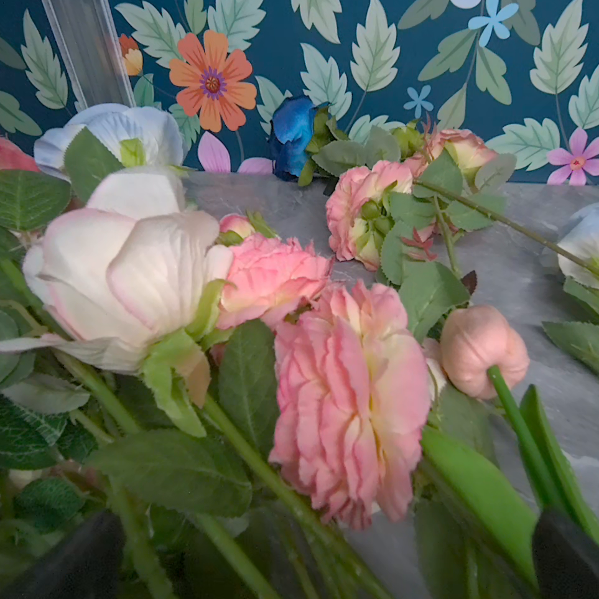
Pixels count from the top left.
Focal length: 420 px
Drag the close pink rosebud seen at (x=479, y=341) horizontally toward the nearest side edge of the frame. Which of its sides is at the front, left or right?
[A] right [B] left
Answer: A
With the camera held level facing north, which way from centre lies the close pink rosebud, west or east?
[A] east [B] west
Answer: A
